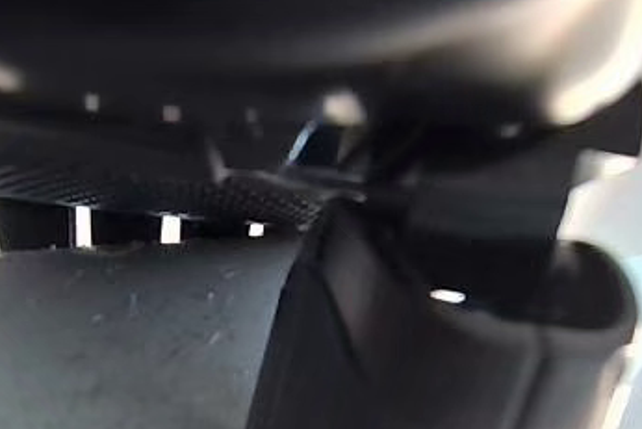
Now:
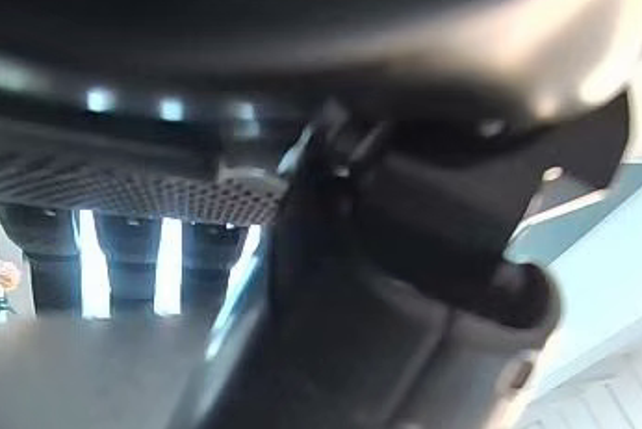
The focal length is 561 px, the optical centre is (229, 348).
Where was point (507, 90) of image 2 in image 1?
on the gripper
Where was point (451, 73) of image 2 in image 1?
on the gripper
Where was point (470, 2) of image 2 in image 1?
on the gripper
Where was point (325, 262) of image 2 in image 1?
on the gripper
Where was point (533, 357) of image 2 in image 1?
on the gripper
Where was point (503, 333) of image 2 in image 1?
on the gripper
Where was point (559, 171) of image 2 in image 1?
on the gripper
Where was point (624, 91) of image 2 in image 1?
on the gripper
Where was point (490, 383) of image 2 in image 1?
on the gripper
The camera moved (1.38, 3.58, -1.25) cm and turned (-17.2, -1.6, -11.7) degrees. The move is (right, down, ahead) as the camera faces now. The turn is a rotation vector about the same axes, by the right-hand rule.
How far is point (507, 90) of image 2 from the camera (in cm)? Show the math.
Match in image 1: it moves with the camera, so can't triangulate
Depth by eye ≈ 4.8 cm
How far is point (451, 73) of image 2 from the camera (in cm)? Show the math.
Match in image 1: it moves with the camera, so can't triangulate
Depth by eye ≈ 4.6 cm
